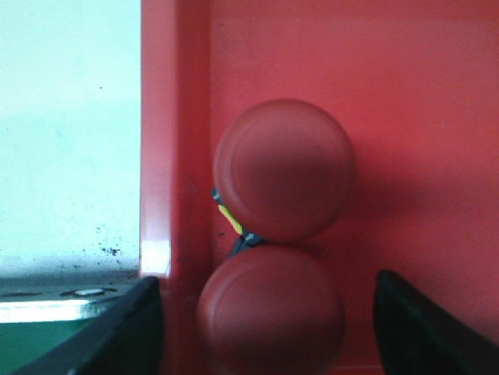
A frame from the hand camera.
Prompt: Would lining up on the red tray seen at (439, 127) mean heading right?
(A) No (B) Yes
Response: B

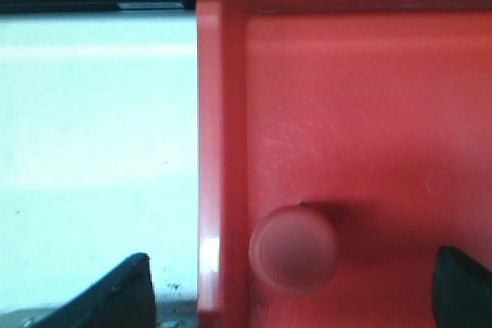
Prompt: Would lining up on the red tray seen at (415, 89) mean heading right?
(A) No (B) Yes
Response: B

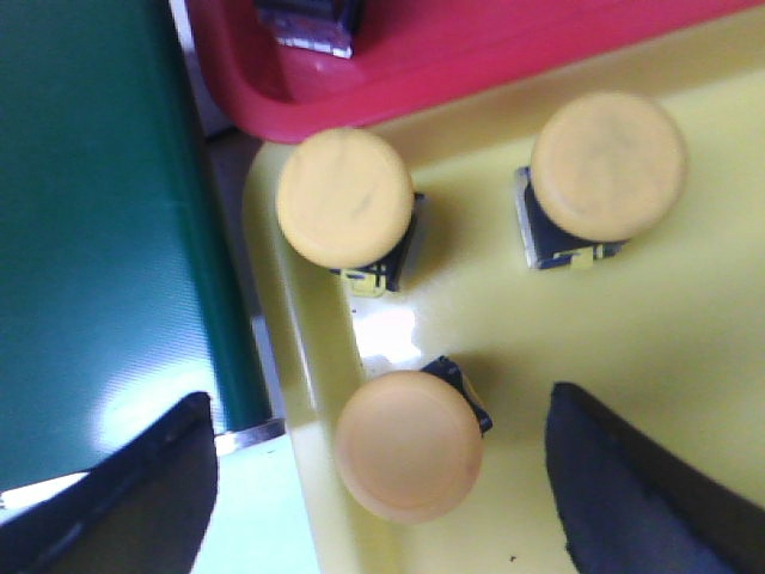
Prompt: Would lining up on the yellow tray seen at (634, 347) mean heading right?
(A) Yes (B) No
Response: A

